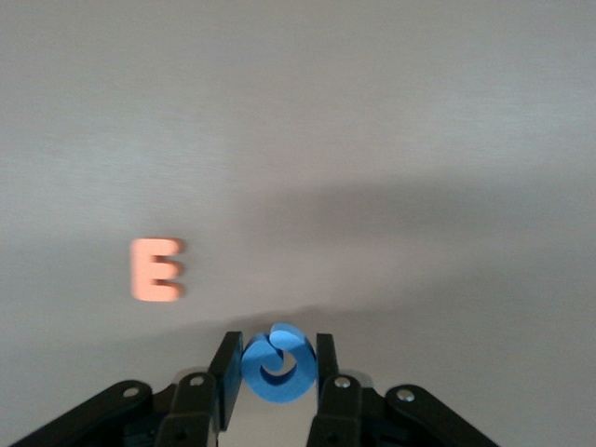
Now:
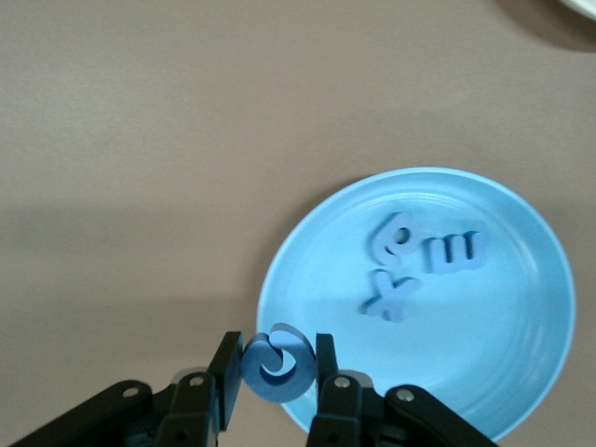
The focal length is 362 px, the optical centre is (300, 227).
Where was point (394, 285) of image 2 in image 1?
out of view
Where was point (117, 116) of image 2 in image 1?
[541, 258]
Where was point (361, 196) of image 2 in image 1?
out of view
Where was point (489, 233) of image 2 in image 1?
out of view
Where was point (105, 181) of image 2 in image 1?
[527, 331]
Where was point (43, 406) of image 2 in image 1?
out of view
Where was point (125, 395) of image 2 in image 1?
on the gripper
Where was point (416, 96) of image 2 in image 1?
out of view
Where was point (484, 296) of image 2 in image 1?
out of view
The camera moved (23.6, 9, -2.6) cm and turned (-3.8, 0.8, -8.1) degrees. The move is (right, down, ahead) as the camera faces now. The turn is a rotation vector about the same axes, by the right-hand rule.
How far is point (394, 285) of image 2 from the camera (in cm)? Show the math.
Match in image 1: out of view, so can't triangulate
Depth: about 23.7 cm
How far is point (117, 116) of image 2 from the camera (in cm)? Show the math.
Match in image 1: (541, 258)
Lens distortion: small
With the camera's turn undone = (541, 258) rotated by (3.8, -0.8, 8.1) degrees = (527, 267)
Disparity in x = 527 - 117 = 410 px
Pixels from centre = 527 - 300 = 227 px
Depth = (focal length * move right - pixels from centre * move ahead) / disparity = (362 * 23.6 - 227 * (-2.6)) / 410 = (8543.2 - (-590.2)) / 410 = 9133.4 / 410 = 22.3 cm
